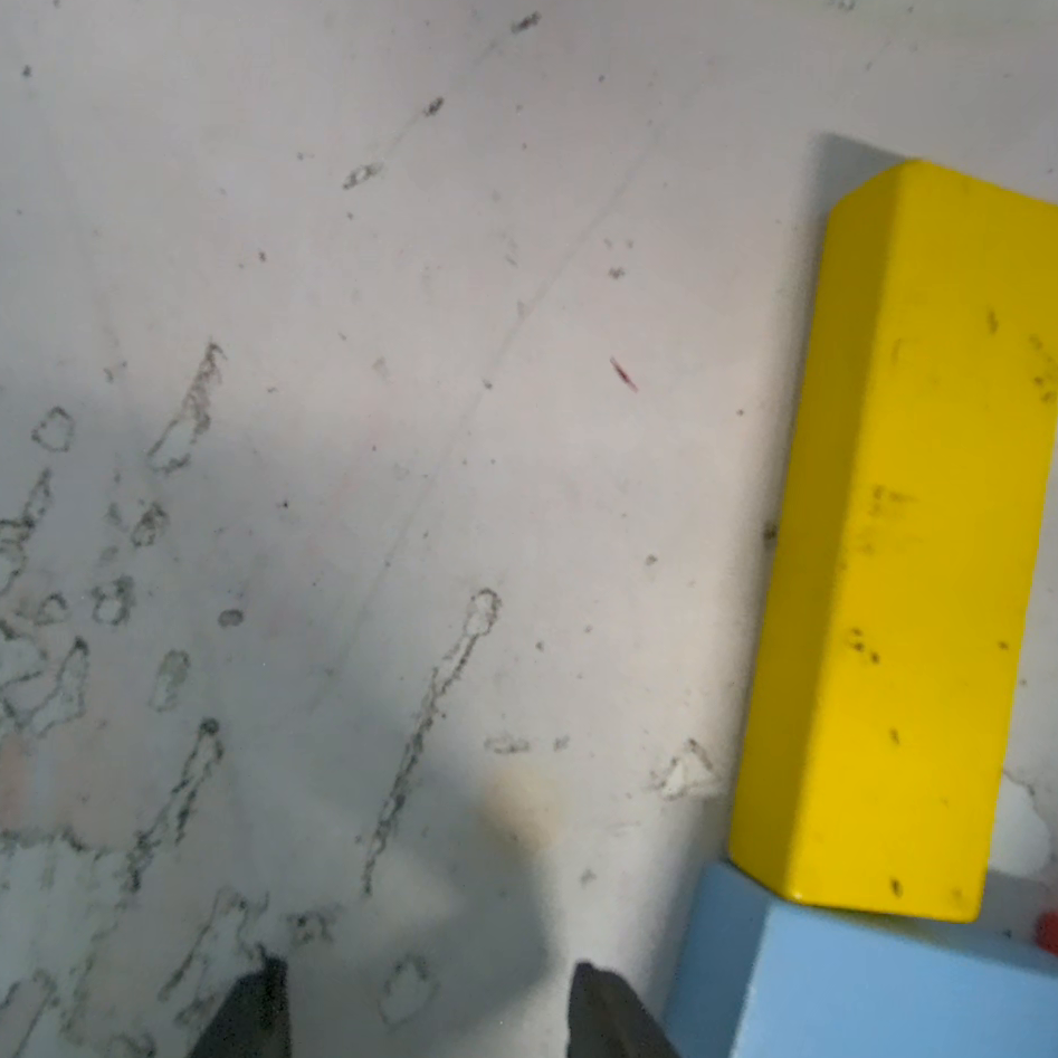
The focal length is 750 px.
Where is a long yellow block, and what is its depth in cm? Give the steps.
Location: (952, 261)
Endpoints: (848, 907), (965, 177)
Apparent size = sqrt((965 - 848)^2 + (907 - 177)^2) = 739 px
True size: about 8.9 cm
Depth = focal length * true size / apparent size = 750 * 8.9 / 739 = 9.0 cm
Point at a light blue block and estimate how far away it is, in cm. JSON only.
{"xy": [899, 1044], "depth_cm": 9.7}
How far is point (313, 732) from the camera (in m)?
0.097
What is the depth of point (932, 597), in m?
0.097
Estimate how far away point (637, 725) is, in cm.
10.5
